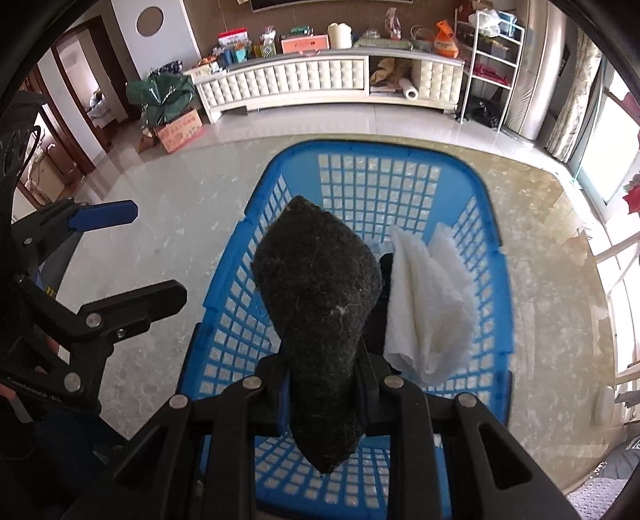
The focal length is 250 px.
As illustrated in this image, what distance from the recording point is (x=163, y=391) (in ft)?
0.606

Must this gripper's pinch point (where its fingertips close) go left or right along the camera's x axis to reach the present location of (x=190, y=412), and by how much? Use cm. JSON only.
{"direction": "left", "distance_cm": 4.2}

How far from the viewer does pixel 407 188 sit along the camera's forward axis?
0.197 m

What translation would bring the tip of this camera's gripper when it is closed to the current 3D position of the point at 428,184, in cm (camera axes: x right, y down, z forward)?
(9.1, -11.3, 5.8)

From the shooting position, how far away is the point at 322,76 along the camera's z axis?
3.528ft

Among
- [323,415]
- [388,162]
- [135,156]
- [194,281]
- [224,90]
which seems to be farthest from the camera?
[135,156]

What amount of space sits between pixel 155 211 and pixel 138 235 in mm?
50

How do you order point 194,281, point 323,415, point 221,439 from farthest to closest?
point 194,281 > point 323,415 > point 221,439

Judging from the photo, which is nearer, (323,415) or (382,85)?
(323,415)

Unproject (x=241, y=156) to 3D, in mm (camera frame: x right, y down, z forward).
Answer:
(-133, -191, 354)

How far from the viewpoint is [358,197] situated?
0.711ft

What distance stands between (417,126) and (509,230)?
1.191 meters

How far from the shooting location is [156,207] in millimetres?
322

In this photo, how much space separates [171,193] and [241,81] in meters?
1.311

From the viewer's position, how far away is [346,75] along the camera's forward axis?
105.6 centimetres

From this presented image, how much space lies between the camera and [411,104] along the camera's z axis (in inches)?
45.66

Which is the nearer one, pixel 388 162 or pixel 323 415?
pixel 323 415

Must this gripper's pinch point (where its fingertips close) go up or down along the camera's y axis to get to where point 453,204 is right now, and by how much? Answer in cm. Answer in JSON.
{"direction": "up", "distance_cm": 9.8}

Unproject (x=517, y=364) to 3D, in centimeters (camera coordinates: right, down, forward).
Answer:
(18.3, 8.6, 16.2)

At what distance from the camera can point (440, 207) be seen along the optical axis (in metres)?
0.200

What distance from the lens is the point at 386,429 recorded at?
0.206ft

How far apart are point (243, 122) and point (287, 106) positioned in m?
0.305

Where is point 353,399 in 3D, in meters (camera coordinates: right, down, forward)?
(0.012, 0.048, 0.084)

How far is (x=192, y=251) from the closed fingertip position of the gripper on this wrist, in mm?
217

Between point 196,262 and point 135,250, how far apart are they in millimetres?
133

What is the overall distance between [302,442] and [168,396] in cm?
18.2
